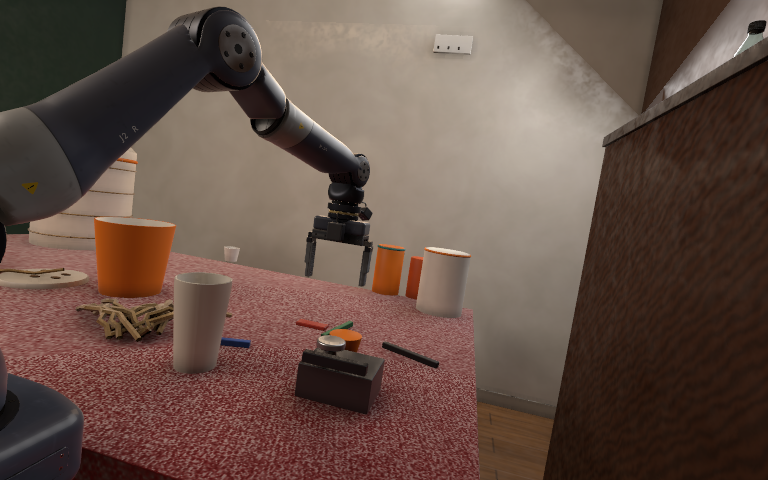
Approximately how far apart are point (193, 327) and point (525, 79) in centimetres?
220.6

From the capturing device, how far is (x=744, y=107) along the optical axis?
2.409 feet

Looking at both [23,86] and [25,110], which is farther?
[23,86]

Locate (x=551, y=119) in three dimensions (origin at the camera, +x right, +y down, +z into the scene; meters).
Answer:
(0.956, -0.688, 2.197)

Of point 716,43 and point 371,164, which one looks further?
point 371,164

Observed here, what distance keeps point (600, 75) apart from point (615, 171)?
3.561 ft

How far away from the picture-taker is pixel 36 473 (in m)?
0.354

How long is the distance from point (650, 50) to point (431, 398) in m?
2.320

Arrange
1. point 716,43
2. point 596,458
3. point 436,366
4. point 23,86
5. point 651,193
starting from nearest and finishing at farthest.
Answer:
point 436,366
point 651,193
point 596,458
point 716,43
point 23,86

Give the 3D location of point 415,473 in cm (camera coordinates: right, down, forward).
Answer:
(4.1, 30.7, 50.6)

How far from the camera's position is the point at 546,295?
2250 millimetres

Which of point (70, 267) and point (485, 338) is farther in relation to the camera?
point (485, 338)

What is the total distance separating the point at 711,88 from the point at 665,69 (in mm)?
1332

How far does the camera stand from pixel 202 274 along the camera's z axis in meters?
0.743

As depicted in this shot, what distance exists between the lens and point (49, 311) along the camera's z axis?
87.0 centimetres

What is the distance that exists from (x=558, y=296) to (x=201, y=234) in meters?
2.388

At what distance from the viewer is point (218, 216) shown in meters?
2.692

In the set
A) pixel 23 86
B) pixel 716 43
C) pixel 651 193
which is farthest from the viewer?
pixel 23 86

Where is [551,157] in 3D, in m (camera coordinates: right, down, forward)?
(0.960, -0.473, 2.207)

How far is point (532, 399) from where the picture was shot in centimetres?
229.7

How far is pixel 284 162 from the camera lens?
2565 mm

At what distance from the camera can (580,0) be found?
2.134 m

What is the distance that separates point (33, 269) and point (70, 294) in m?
0.248
